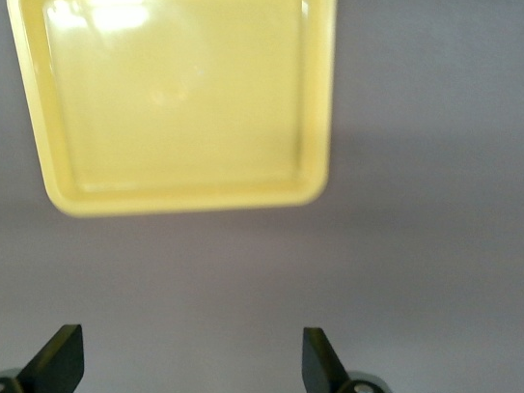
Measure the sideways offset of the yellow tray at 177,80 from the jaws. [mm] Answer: That's 38 mm left.
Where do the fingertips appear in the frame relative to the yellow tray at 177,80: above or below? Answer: The fingertips appear below the yellow tray at 177,80 in the frame.
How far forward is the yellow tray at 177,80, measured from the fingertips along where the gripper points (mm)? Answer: Estimated 286 mm.
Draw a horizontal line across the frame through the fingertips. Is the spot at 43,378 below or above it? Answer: In the frame, the spot at 43,378 is below the fingertips.
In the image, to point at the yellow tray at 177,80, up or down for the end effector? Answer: Move up in the image.
